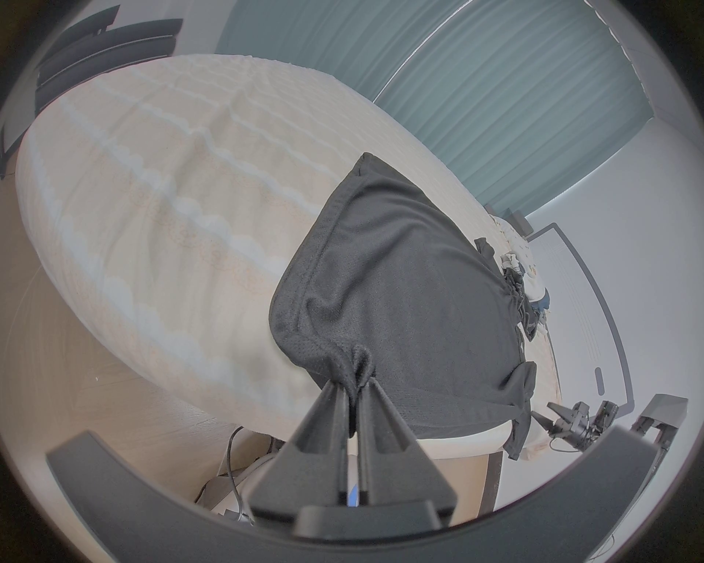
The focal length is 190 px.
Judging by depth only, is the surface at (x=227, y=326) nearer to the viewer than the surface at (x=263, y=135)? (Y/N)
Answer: Y
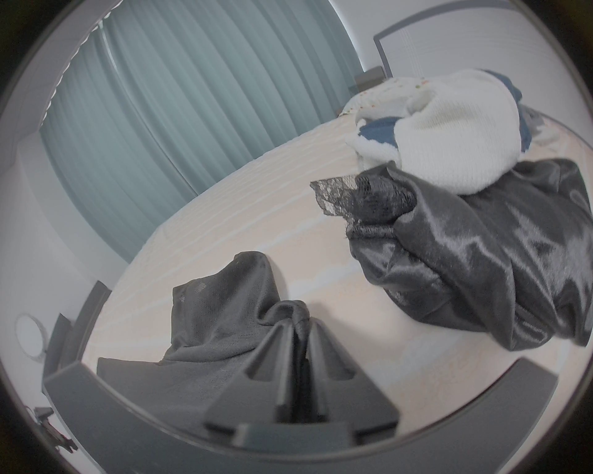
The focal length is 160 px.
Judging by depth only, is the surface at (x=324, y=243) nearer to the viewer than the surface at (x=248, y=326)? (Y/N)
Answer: N
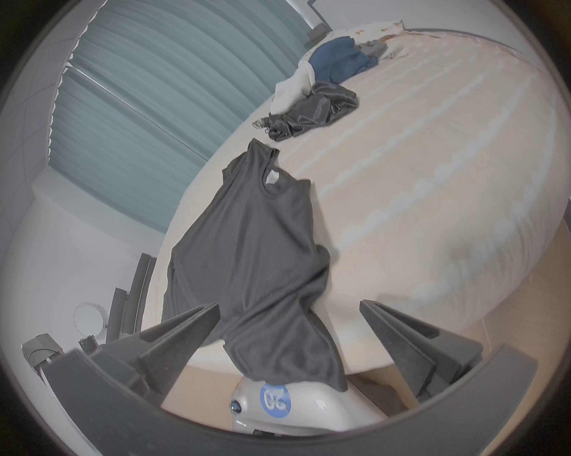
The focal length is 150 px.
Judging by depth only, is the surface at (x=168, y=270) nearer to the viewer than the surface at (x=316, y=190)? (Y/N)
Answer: N
